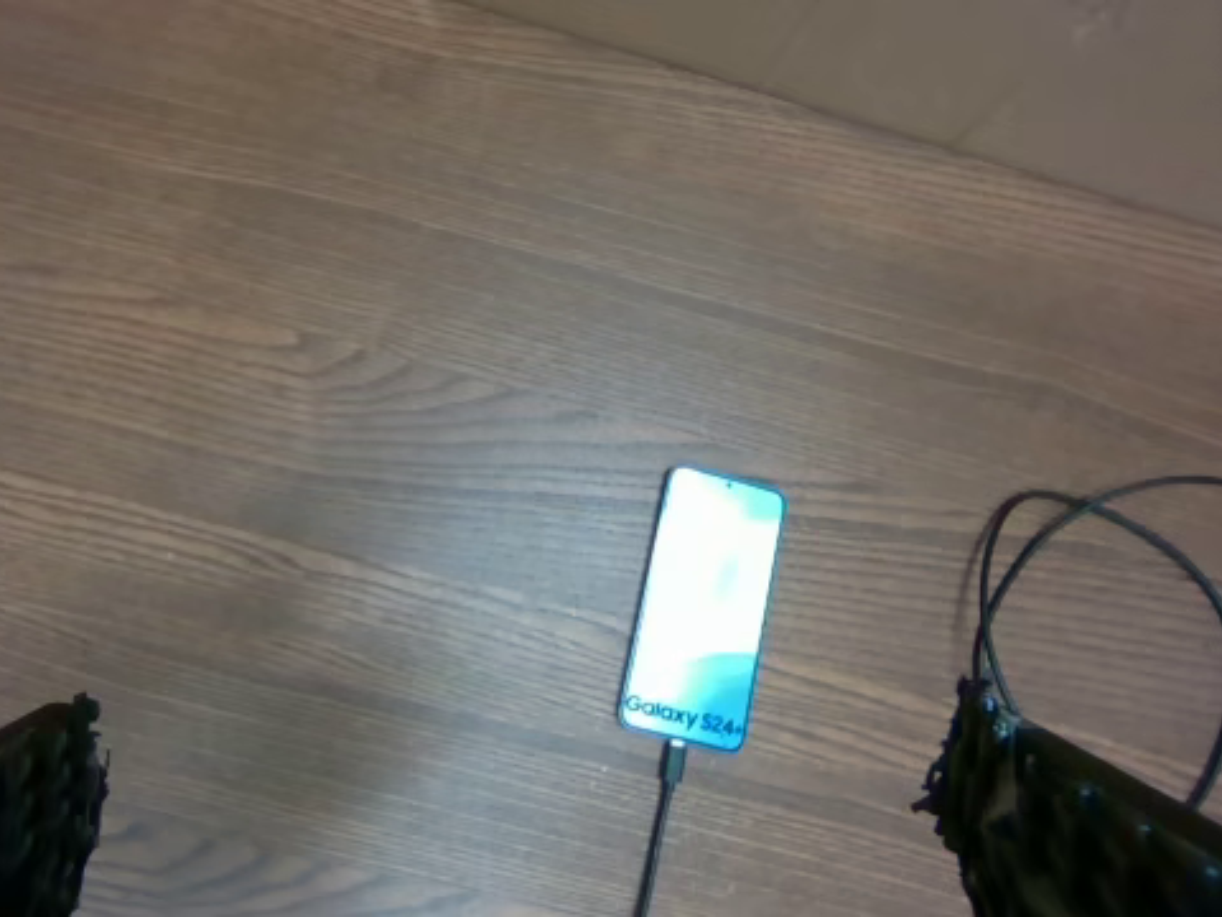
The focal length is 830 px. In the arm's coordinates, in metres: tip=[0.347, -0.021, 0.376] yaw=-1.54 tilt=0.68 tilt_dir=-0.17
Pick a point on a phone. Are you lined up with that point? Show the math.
Phone: pixel (724, 513)
Spot straight below the gripper: (387, 660)
Gap right in the picture ≈ 0.199 m
Gap up in the picture ≈ 0.087 m
Picture right, in the arm's axes = (cos(yaw), sin(yaw)) = (cos(-1.54), sin(-1.54)) = (0.031, -1.000)
Picture up, in the arm's axes = (-sin(yaw), cos(yaw)) = (1.000, 0.031)
Move = gap right · picture right + gap up · picture up = 0.199 · (0.031, -1.000) + 0.087 · (1.000, 0.031) = (0.093, -0.196) m
Target = tip + move = (0.347, -0.021) + (0.093, -0.196) = (0.440, -0.217) m
Distance to move = √(0.093² + (-0.196)²) = 0.217 m
Lined up (within 0.02 m)? 0.217 ≥ 0.02, so no
